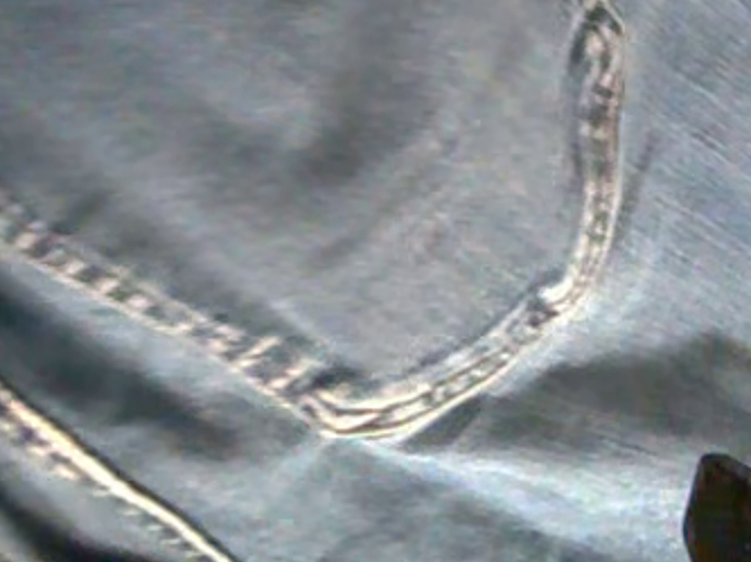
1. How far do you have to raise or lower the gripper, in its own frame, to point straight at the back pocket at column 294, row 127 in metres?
0.025 up
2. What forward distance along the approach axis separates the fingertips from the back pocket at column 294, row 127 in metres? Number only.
0.080
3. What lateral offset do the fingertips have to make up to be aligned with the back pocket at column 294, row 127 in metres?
0.009 left
